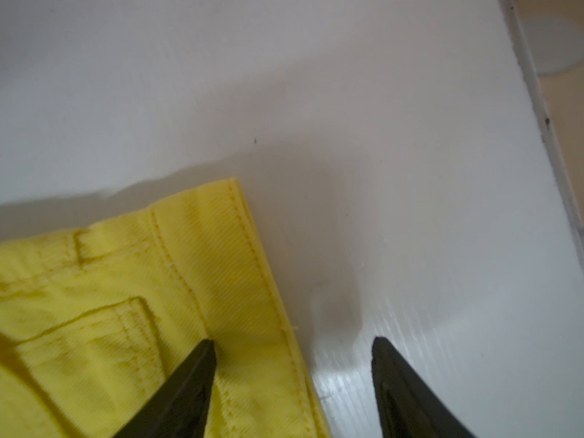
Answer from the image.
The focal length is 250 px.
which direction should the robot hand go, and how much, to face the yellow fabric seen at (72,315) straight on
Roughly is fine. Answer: Left by 83 millimeters, up by 15 millimeters.
